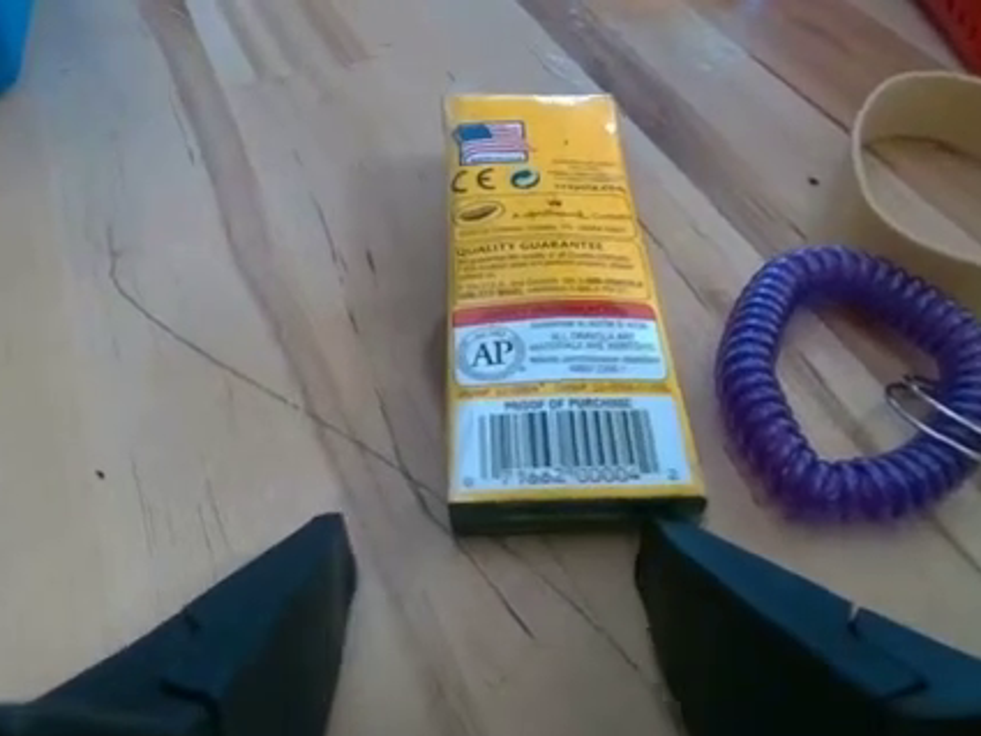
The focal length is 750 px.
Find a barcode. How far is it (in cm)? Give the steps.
Position in the image: (568, 439)
Endpoints: (480, 448), (655, 440)
Apparent size = sqrt((655 - 480)**2 + (448 - 440)**2) = 175 px
Physical size ~ 2.3 cm
Depth = focal length * physical size / apparent size = 750 * 2.3 / 175 = 9.9 cm
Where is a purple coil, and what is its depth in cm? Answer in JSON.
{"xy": [887, 485], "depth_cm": 10.0}
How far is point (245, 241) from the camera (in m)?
0.135
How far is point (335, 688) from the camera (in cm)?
9.5
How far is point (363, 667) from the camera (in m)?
0.094
